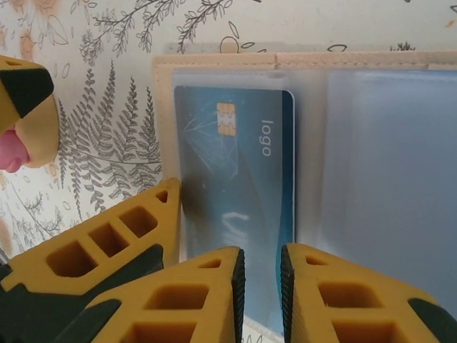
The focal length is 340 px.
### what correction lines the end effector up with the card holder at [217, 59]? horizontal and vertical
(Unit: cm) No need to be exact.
left: 2 cm; up: 4 cm

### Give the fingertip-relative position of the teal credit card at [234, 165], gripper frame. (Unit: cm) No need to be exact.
left: 1 cm; up: 1 cm; forward: 3 cm

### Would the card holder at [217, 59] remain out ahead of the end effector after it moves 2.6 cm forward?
yes

